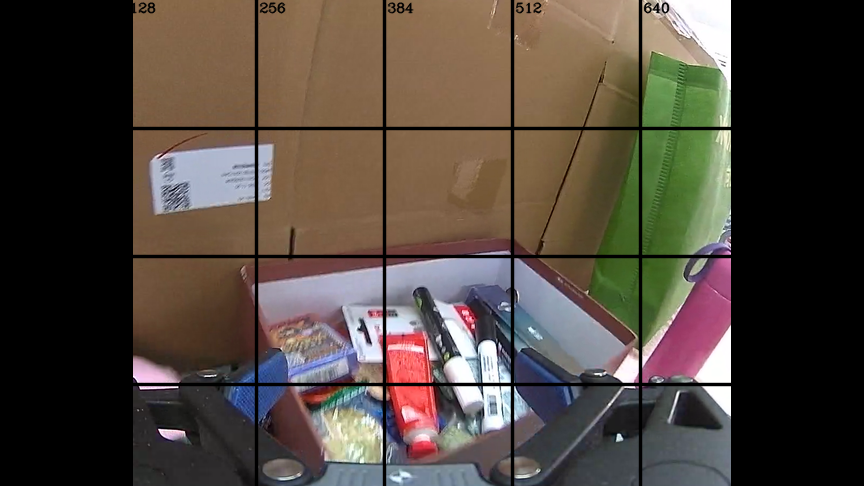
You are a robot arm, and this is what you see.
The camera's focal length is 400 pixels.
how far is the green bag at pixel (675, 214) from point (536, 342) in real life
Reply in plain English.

Straight-line distance, point (536, 342) to the green bag at pixel (675, 214): 23.1 cm.

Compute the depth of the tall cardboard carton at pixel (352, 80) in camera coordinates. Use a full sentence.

The tall cardboard carton at pixel (352, 80) lies at roughly 24.2 cm from the camera.

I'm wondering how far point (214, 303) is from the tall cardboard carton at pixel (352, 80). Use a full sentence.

The distance from the tall cardboard carton at pixel (352, 80) to point (214, 303) is 19.1 cm.

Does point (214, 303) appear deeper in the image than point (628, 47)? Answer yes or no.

no

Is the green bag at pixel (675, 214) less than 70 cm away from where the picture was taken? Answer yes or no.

yes

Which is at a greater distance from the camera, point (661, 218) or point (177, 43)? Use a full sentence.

Comparing point (661, 218) with point (177, 43), the object at greater depth is point (661, 218).

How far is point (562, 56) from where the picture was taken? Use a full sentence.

Relative to the camera, point (562, 56) sits at a depth of 34.7 cm.

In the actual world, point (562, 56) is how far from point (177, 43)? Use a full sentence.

The real-world distance between point (562, 56) and point (177, 43) is approximately 33.1 cm.

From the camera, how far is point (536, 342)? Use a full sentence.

The image puts point (536, 342) at a depth of 35.4 cm.

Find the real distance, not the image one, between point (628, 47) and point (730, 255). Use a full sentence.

The vector from point (628, 47) to point (730, 255) has a length of 26.8 cm.

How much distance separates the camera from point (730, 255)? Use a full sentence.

Point (730, 255) sits 31.8 cm from the camera.

